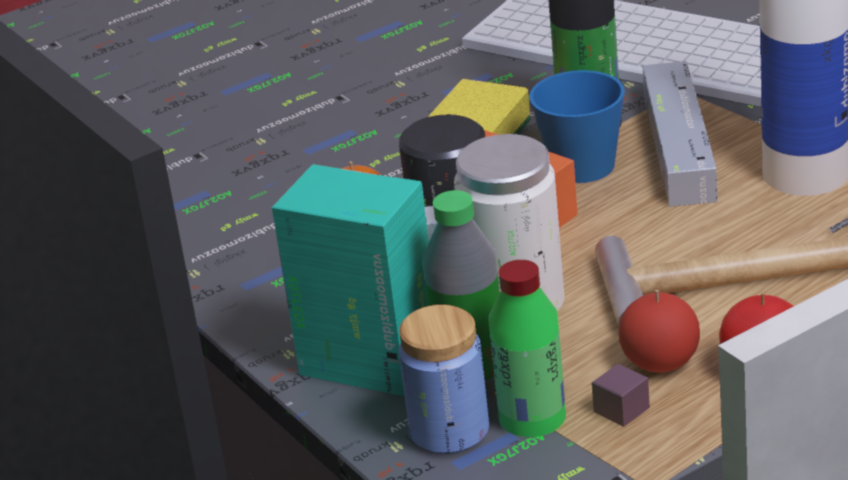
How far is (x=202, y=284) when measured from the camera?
72.47 inches

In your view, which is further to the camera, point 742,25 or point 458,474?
point 742,25

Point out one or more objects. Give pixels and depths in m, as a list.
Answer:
- hammer (710, 268): 1.740 m
- box (679, 134): 1.901 m

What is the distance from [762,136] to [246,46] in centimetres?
60.8

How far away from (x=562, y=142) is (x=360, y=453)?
407 mm

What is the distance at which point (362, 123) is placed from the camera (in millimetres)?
2053

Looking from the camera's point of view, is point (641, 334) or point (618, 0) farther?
point (618, 0)

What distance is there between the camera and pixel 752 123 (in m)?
1.974

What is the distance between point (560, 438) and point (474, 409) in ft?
0.238

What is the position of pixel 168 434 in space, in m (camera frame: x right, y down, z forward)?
(-0.156, 0.119, 1.291)

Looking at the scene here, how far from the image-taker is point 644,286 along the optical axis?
1738mm

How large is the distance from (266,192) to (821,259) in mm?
525

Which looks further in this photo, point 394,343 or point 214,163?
point 214,163

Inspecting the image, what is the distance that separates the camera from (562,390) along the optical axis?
161.0 cm

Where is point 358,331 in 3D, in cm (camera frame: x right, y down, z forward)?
(-5.1, 7.2, 165.4)

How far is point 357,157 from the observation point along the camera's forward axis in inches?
78.69

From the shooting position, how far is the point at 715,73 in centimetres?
203.6

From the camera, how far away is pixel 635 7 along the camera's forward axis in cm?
216.4
